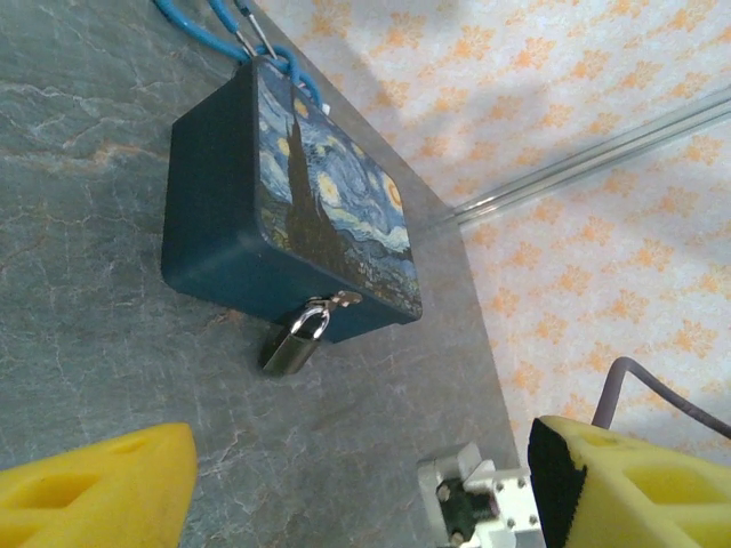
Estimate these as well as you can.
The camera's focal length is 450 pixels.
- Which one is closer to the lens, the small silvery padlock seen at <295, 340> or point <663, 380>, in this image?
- the small silvery padlock seen at <295, 340>
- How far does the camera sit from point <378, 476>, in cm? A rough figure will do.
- 35 centimeters
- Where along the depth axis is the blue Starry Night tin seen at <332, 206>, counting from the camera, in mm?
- 270 millimeters
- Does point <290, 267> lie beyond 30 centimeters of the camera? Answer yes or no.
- no
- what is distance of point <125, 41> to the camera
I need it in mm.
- 276 millimeters
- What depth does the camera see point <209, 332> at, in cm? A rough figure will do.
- 26 centimeters
